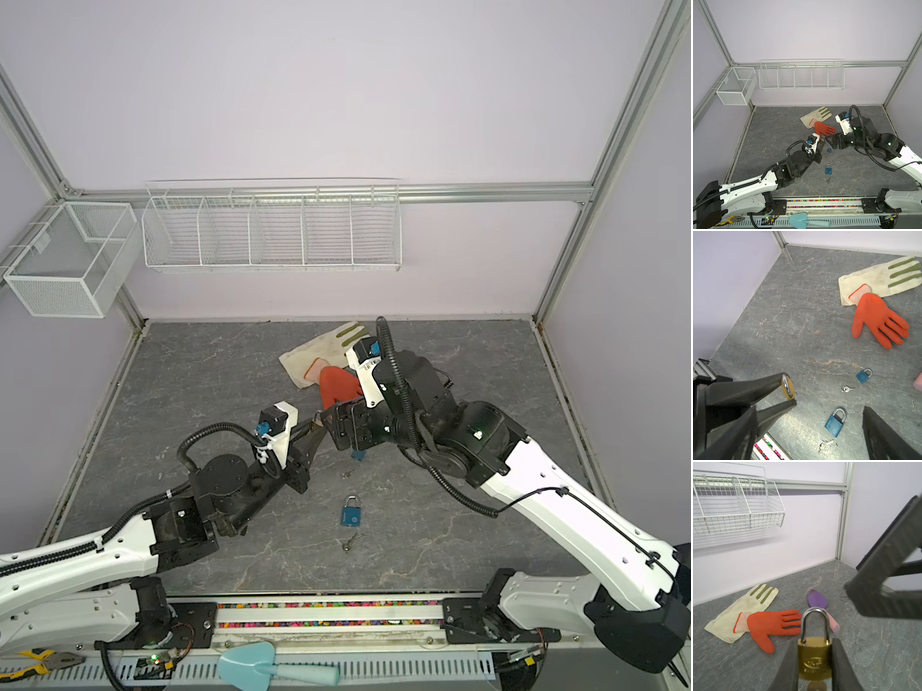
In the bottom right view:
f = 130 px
The depth of the gold padlock at [814, 660] is 2.9 inches.
The actual distance between the gold padlock at [814, 660] and the point at [864, 650] is close to 14.2 inches.
Measured from the camera, the farther of the point at [741, 545] and the point at [842, 576] is the point at [842, 576].
The real-world distance between the point at [721, 632] and the point at [809, 542] is approximately 21.6 inches.
The camera sees the point at [809, 542] at a depth of 28.8 inches.
